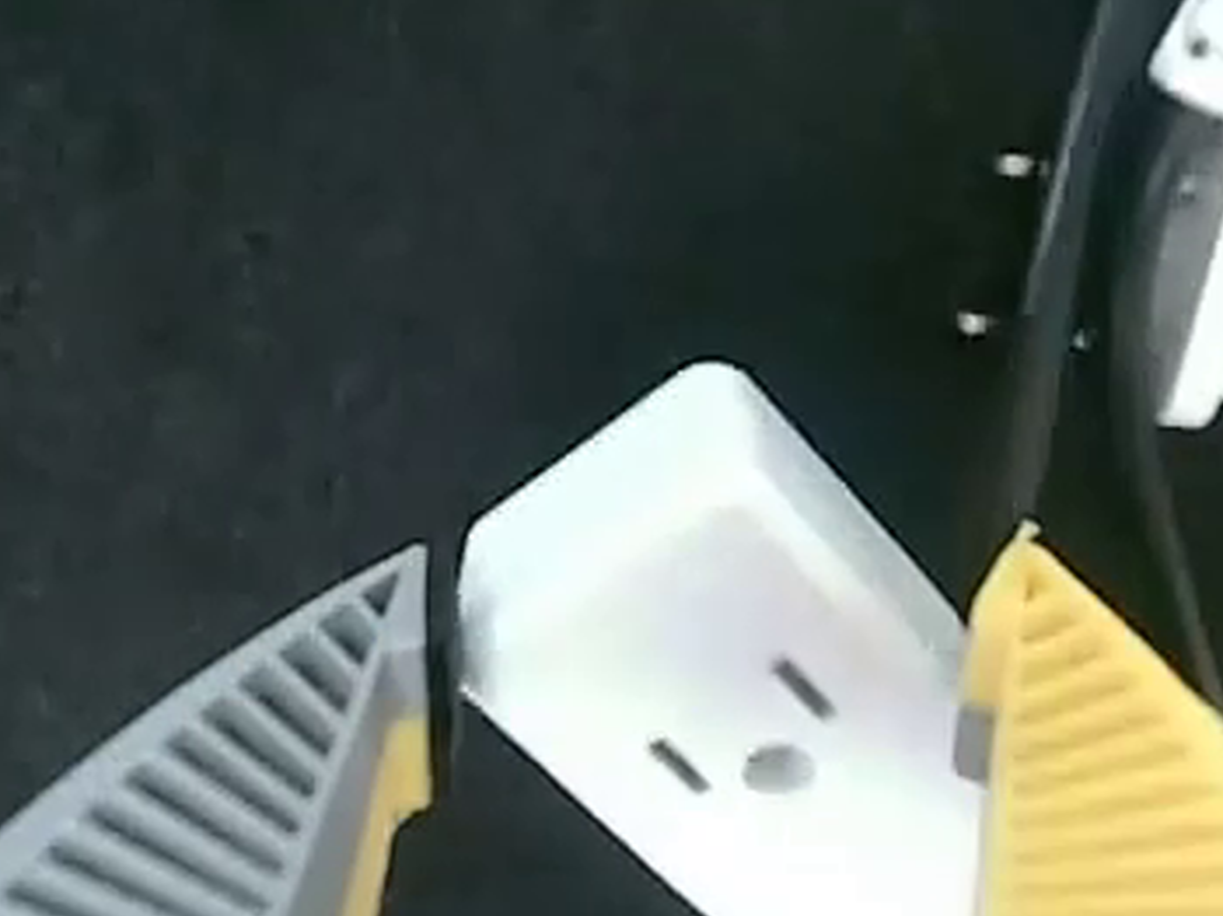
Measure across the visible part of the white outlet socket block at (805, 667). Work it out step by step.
Physical span: about 3.2 cm
Opposite edges: (622, 837), (915, 567)
Span in the image = sqrt((915 - 622)^2 + (837 - 567)^2) = 398 px
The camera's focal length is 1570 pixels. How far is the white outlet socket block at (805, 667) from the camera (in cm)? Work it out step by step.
Distance = focal length * physical span / span in the image = 1570 * 3.2 / 398 = 12.6 cm
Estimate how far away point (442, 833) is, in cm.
15.7
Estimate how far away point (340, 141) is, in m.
0.129
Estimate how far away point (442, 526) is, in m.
0.143
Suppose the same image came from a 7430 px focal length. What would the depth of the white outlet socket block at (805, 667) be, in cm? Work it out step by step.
Distance = focal length * physical span / span in the image = 7430 * 3.2 / 398 = 59.7 cm
